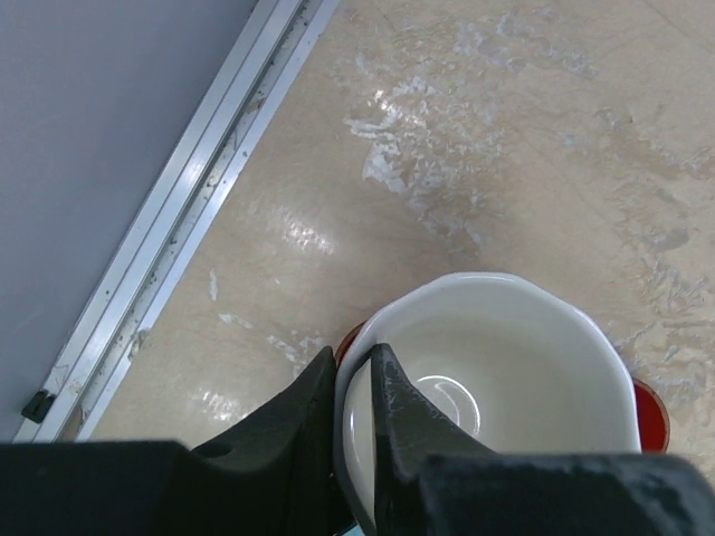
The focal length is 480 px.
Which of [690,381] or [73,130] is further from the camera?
[690,381]

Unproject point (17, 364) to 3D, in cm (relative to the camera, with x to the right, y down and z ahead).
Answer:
(-16.5, 4.7, 24.0)

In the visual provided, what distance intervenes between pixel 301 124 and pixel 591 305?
0.565 ft

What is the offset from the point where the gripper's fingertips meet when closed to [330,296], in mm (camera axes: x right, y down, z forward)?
(-13, -12, 92)

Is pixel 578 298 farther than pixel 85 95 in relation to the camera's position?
Yes

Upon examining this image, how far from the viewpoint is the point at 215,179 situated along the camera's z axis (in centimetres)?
24.4

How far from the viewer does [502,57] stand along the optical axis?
0.232m

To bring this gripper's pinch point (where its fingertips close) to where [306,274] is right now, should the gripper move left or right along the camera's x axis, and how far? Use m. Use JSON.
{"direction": "left", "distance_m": 0.025}

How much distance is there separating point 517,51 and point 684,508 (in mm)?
243

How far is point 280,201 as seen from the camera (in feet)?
0.777

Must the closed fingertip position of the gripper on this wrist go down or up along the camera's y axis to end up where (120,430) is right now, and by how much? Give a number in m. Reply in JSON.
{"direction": "down", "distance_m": 0.055}

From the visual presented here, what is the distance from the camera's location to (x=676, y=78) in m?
0.232

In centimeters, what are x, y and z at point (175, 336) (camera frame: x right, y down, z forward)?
(-9.0, 3.4, 24.2)

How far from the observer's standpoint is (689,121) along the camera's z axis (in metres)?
0.234

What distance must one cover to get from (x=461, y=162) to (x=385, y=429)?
0.178m

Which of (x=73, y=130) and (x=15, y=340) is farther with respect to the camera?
(x=15, y=340)

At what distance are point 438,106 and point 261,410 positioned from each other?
0.605 feet

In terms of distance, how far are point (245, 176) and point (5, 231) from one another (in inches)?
3.87

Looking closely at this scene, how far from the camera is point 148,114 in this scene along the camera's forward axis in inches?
8.61

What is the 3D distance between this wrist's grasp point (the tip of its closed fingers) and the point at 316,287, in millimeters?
95

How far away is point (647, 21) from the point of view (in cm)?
23.0

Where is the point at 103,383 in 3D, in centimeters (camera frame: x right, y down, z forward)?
(-13.2, 6.0, 25.5)

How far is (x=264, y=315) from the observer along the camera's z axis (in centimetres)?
24.0

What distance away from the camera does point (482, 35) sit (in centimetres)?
23.1

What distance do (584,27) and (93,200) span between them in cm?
24.6
